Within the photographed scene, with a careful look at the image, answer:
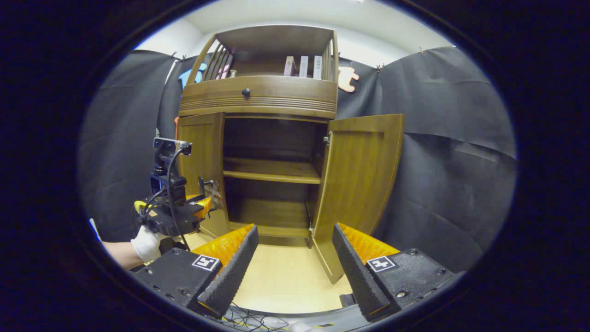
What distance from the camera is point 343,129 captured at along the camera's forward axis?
35.3 cm

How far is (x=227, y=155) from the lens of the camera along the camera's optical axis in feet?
2.376

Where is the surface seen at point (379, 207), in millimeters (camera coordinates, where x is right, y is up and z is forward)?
(145, -74, 217)

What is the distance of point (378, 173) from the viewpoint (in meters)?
0.229

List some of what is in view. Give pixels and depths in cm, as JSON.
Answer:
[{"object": "shoe cabinet", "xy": [272, 171], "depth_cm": 52.9}]

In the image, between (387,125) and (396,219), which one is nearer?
(387,125)

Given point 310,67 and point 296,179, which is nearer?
point 296,179

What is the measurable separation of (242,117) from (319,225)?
0.490 m

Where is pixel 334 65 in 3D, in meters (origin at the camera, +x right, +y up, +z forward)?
(0.141, 0.435, 0.396)

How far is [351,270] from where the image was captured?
0.253 ft

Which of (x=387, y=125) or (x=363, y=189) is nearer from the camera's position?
(x=387, y=125)

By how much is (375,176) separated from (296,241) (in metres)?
0.562

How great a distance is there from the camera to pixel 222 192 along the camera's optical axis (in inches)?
12.81

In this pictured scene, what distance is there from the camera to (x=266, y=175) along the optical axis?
47.7 cm

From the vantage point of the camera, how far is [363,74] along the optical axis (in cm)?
89.4

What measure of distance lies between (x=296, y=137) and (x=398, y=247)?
984 mm

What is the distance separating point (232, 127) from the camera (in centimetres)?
71.3

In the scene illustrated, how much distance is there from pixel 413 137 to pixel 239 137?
1.010m
